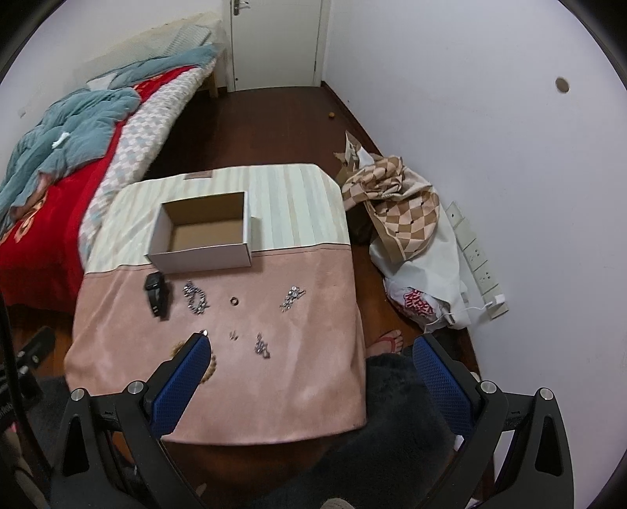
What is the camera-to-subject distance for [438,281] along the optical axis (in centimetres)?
70.9

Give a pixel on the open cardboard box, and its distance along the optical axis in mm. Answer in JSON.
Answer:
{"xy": [203, 258], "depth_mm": 371}

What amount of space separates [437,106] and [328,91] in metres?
1.567

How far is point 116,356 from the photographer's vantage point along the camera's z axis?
301mm

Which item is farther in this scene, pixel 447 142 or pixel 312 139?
pixel 312 139

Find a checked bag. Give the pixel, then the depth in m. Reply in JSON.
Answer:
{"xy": [399, 203], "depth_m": 0.844}

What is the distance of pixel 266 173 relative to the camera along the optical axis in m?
0.541

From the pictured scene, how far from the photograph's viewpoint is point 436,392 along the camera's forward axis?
3.13 inches

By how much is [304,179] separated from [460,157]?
1.957ft

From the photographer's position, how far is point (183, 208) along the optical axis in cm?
41.3

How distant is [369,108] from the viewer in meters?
1.255

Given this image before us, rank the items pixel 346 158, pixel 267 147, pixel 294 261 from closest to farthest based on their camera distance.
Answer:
pixel 294 261, pixel 346 158, pixel 267 147

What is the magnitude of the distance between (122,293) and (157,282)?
12.1cm

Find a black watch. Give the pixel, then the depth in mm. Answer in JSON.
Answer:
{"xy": [156, 294], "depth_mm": 331}

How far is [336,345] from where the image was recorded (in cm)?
36.1

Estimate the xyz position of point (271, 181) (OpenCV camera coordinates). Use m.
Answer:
(-0.093, -0.192, 0.527)

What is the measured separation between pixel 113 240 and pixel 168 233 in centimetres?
17.0

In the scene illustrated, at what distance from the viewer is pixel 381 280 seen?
0.927 meters

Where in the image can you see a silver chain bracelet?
(195,297)

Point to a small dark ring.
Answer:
[234,301]

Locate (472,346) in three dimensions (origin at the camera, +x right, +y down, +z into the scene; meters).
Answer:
(0.604, 0.305, 0.726)

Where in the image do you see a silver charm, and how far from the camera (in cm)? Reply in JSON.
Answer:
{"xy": [261, 345], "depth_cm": 35.1}

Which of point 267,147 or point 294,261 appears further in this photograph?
point 267,147
